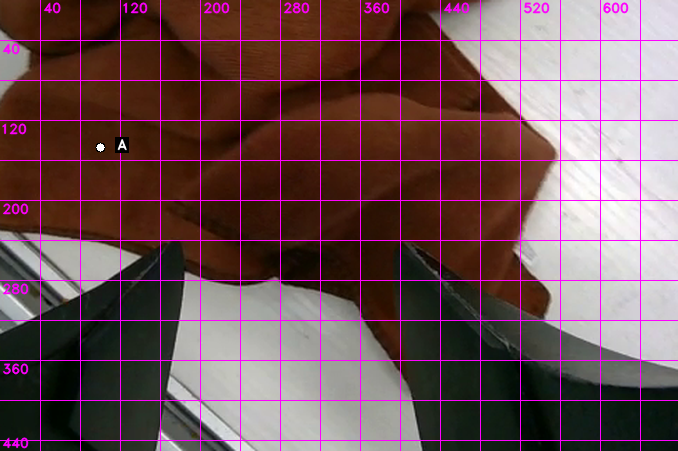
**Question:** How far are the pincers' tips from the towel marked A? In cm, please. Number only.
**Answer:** 13.2

